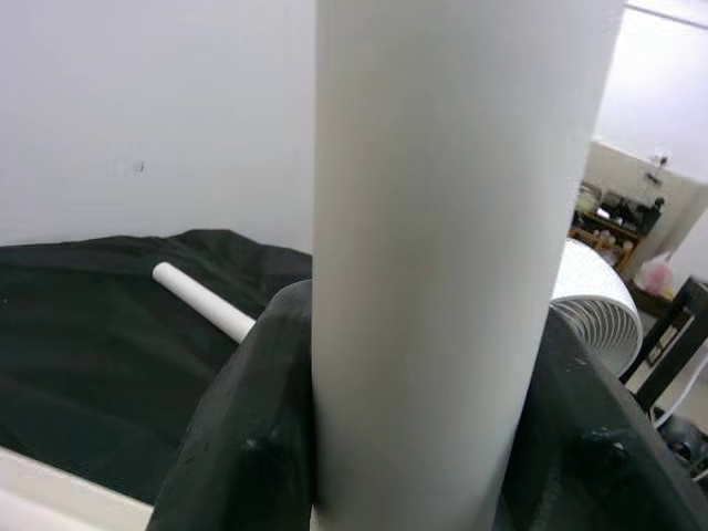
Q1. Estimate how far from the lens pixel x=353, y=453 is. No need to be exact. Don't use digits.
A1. sixty-one millimetres

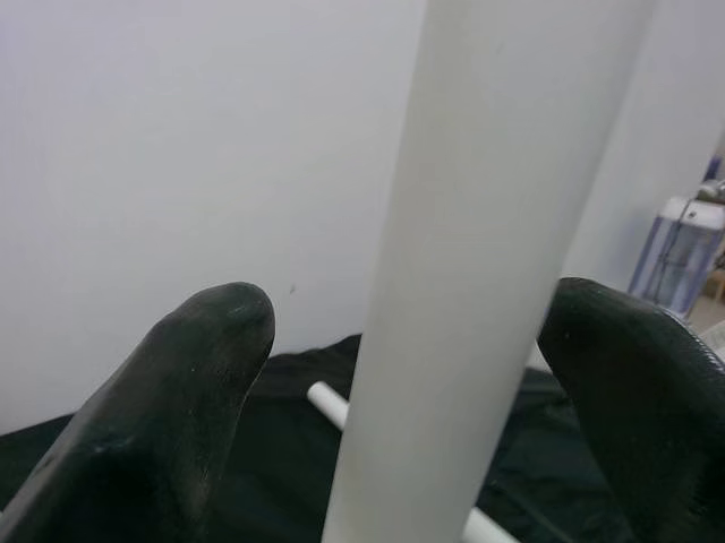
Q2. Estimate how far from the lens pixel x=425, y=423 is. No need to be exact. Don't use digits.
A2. seventy-nine millimetres

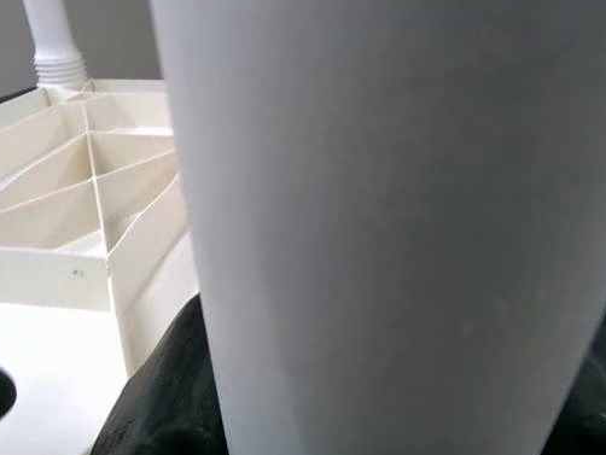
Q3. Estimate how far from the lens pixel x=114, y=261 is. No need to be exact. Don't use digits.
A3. two hundred forty-nine millimetres

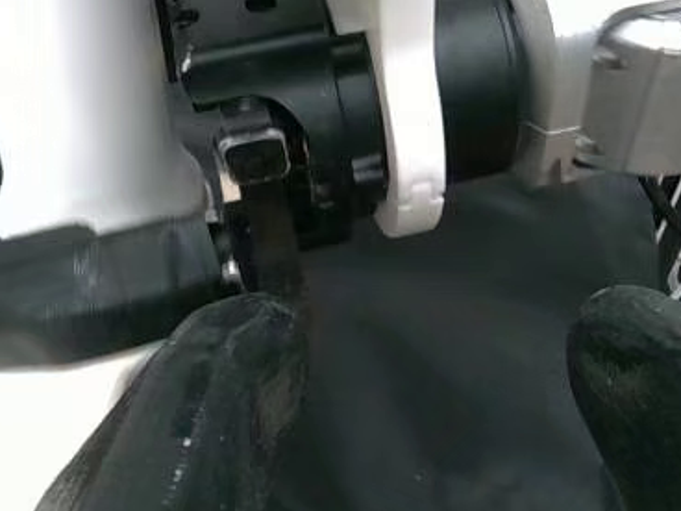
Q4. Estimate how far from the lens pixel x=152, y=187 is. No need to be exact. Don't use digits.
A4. one hundred fifty-four millimetres

